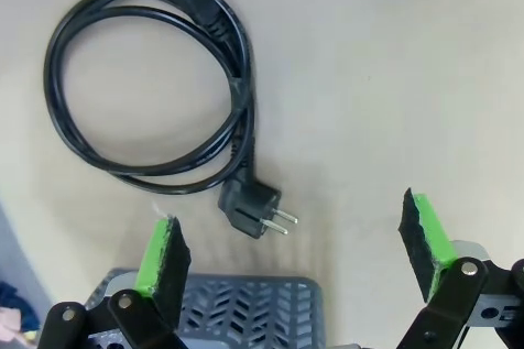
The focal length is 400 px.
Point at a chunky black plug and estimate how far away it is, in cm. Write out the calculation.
Pixel: (249, 202)
Edge pixels: (237, 228), (272, 188)
Size in pixels = sqrt((272 - 237)**2 + (228 - 188)**2) = 53 px
Real size ~ 3.6 cm
Depth = focal length * real size / size in pixels = 400 * 3.6 / 53 = 27.2 cm
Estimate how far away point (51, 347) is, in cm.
7.1
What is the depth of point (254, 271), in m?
0.310
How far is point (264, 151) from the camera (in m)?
0.270
